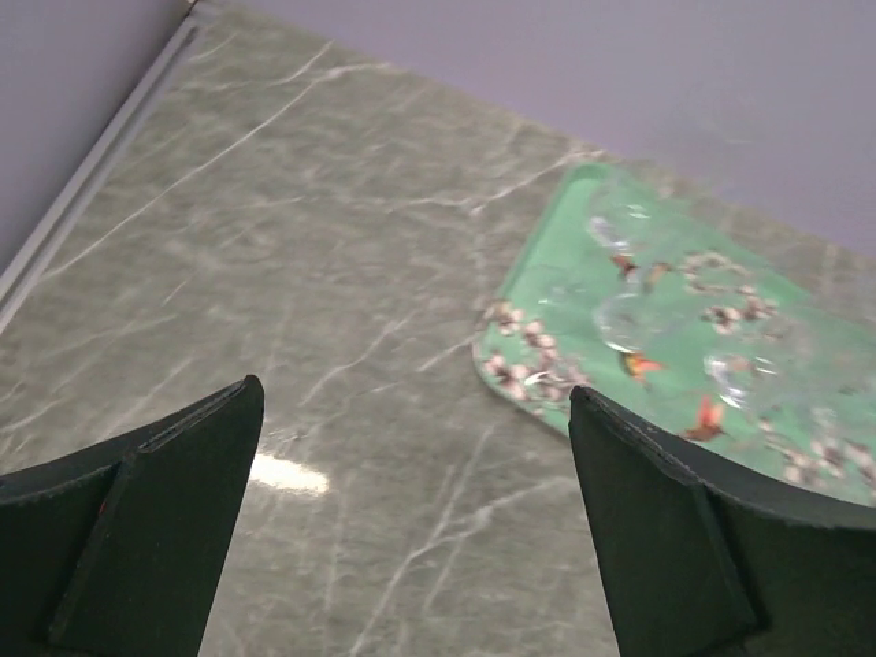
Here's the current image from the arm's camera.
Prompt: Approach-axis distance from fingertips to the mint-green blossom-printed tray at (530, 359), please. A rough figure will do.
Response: 8 inches

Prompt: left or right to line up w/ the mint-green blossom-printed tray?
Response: right

